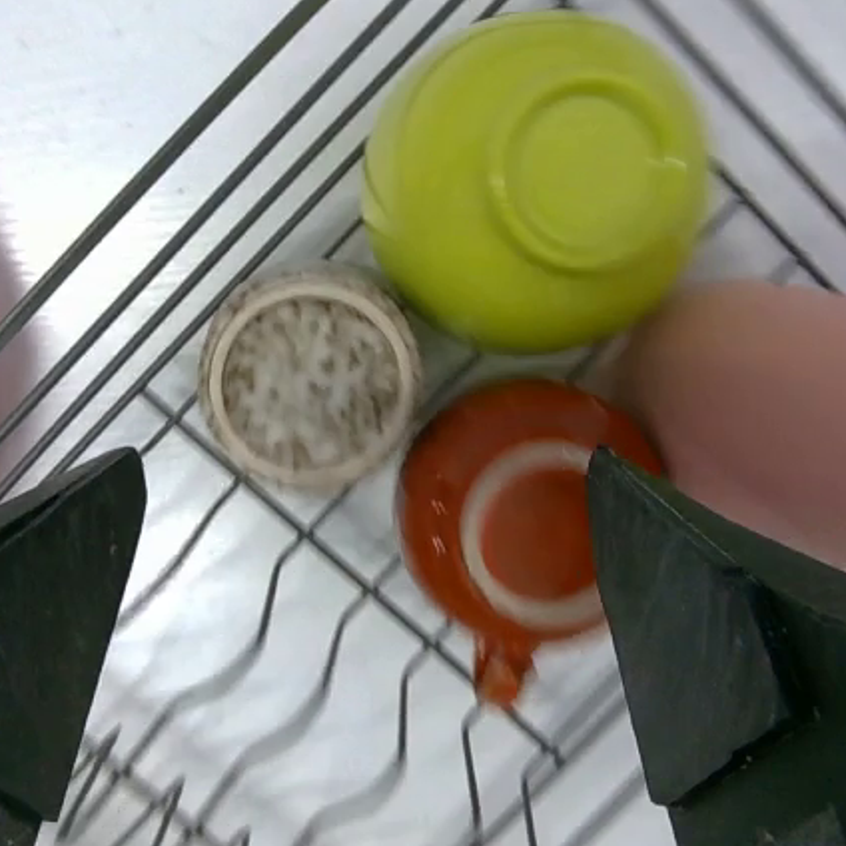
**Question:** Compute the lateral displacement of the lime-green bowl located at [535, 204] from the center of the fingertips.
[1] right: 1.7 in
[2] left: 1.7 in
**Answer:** [1] right: 1.7 in

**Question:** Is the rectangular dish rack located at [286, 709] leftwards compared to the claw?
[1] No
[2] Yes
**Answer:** [2] Yes

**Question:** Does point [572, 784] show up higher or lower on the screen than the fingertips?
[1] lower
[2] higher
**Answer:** [1] lower

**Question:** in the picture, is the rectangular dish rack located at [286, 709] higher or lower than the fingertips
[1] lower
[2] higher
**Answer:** [1] lower

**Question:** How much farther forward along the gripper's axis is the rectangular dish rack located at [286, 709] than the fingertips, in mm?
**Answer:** 10 mm

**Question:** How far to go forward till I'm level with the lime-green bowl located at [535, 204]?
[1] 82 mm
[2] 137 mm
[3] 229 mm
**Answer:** [1] 82 mm

